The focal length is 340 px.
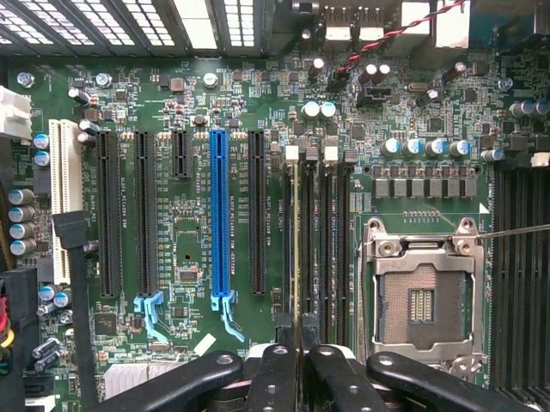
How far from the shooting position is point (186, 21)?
0.153 metres

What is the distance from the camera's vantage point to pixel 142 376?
186 millimetres

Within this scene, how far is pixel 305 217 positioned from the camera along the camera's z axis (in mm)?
192

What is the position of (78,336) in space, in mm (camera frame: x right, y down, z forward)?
(-106, 68, 182)

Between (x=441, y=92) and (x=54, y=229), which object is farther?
(x=441, y=92)

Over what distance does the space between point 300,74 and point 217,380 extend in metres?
0.161

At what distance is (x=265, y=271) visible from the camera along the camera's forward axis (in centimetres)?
19.1

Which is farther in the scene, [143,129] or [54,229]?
[143,129]

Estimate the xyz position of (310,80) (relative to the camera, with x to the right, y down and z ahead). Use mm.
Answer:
(21, -74, 192)

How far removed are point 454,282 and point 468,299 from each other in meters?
0.014

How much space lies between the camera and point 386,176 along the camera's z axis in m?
0.195

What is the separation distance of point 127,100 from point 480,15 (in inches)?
7.74

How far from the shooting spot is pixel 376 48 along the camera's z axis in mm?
188

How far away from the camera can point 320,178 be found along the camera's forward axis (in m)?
0.191

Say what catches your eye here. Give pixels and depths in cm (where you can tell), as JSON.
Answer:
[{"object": "ram", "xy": [297, 249]}, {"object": "empty processor socket", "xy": [419, 296], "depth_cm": 19.6}]

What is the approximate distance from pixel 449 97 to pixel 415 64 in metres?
0.029

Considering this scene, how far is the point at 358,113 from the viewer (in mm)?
194

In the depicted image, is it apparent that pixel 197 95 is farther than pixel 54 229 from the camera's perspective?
Yes
